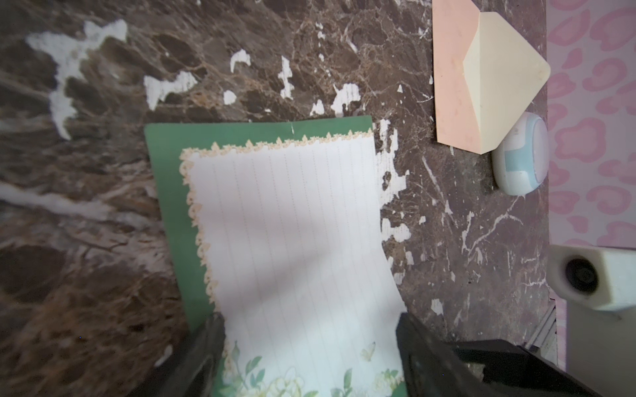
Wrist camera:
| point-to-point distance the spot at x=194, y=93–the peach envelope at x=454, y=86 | 24.7 cm |
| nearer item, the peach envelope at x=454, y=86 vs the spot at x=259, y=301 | The spot at x=259, y=301 |
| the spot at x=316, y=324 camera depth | 12.5 cm |
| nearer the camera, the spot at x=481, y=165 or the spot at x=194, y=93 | The spot at x=194, y=93 |
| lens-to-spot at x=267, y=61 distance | 11.2 cm |
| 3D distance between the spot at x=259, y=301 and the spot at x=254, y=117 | 8.3 cm |
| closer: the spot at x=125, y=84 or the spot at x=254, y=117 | The spot at x=125, y=84 |
